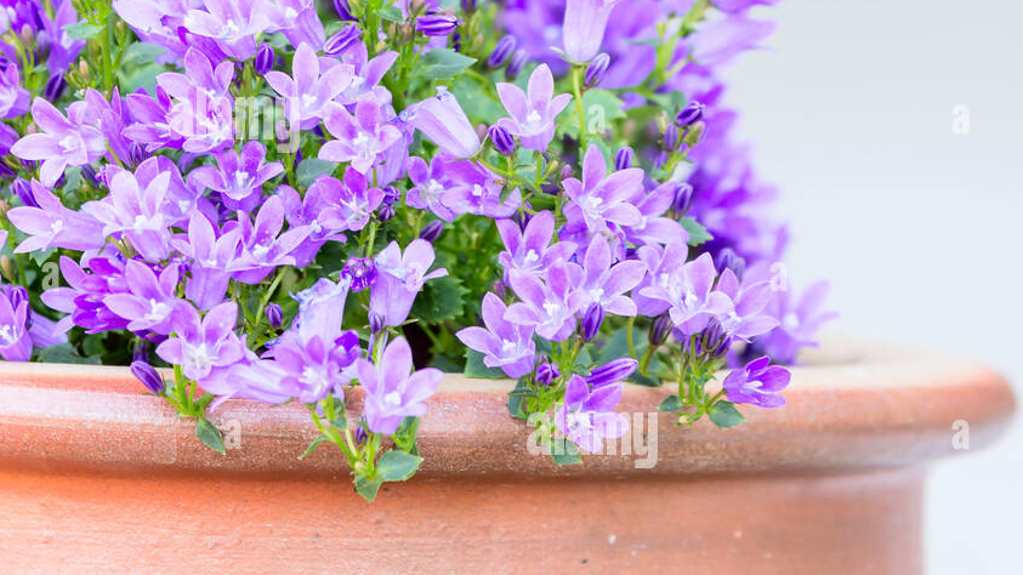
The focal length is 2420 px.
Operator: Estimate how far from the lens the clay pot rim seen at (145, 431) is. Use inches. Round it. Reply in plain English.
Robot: The camera depth at the clay pot rim seen at (145, 431) is 20 in.
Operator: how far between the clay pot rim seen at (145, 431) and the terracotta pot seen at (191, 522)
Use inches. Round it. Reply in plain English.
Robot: Measured point to point, the clay pot rim seen at (145, 431) and the terracotta pot seen at (191, 522) are 1 in apart.
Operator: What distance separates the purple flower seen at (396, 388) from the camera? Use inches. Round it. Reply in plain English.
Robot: The purple flower seen at (396, 388) has a depth from the camera of 19 in.
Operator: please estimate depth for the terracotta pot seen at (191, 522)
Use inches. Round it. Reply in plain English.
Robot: The depth of the terracotta pot seen at (191, 522) is 20 in.
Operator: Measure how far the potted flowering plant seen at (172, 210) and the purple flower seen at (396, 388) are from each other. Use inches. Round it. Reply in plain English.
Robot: From the potted flowering plant seen at (172, 210) to the purple flower seen at (396, 388) it is 2 in.
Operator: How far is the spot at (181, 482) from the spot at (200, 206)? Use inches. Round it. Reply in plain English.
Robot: From the spot at (181, 482) to the spot at (200, 206) it is 2 in.
